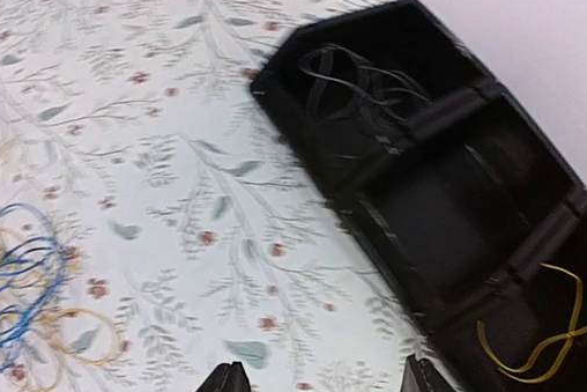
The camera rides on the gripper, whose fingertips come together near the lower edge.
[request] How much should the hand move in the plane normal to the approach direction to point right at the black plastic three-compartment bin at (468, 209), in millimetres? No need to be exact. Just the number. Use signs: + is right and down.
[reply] 136, 82
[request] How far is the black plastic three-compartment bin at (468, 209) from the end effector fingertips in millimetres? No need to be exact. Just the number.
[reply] 278
